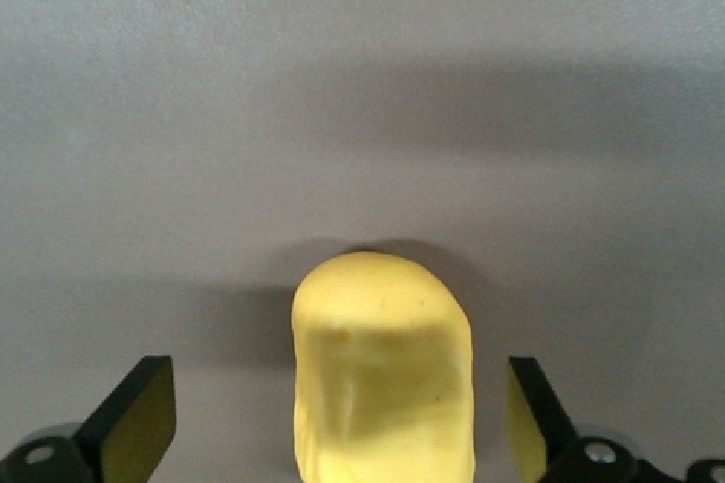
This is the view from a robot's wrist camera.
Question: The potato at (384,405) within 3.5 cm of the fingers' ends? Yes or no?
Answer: Yes.

